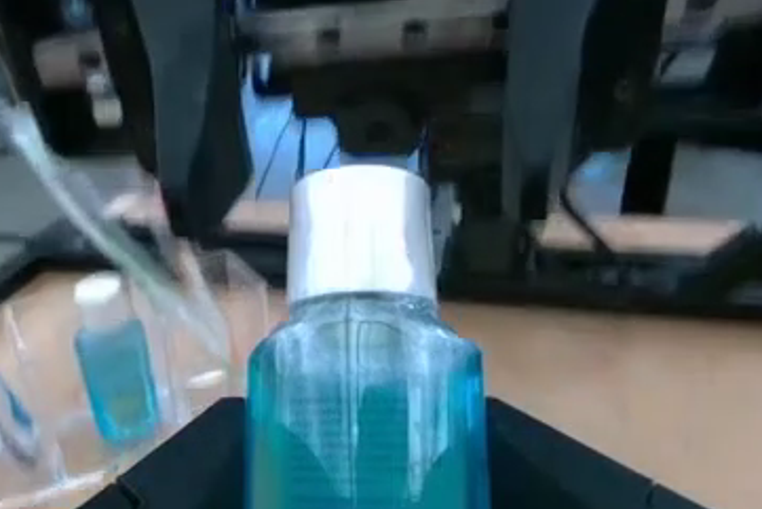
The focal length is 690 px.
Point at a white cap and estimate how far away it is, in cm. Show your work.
Location: (357, 233)
Opposite edges: (288, 235), (431, 231)
Span in the image = √((431 − 288)² + (235 − 231)²) = 143 px
True span ≈ 2.2 cm
Depth = focal length × true span ÷ span in the image = 690 × 2.2 ÷ 143 = 10.6 cm
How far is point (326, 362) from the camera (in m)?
0.091
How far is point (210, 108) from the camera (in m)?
0.120
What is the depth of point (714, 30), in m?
0.151
